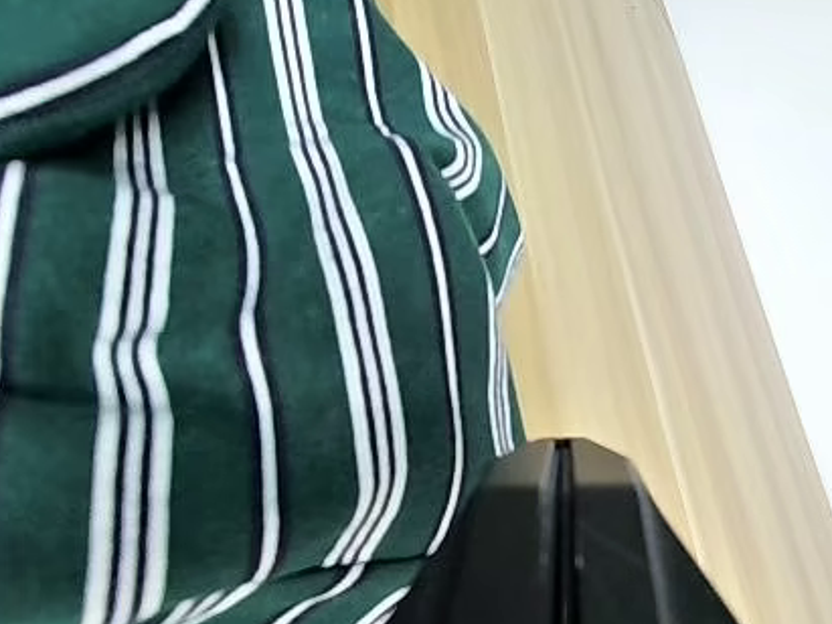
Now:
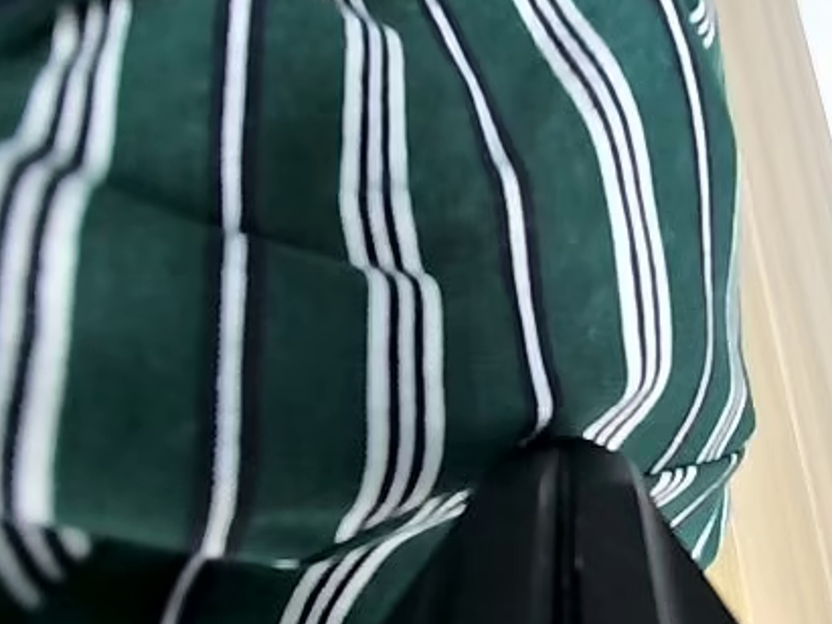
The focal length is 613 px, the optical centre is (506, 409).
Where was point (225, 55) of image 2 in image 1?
out of view
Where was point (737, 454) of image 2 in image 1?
hidden
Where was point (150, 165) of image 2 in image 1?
out of view
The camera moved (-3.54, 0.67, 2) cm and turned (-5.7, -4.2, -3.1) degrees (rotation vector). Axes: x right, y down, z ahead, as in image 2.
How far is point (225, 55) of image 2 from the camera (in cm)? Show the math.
In image 1: out of view, so can't triangulate
Depth by eye ~ 7.9 cm
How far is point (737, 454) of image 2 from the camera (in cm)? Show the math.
In image 1: hidden, so can't triangulate
Depth by eye ~ 14.5 cm
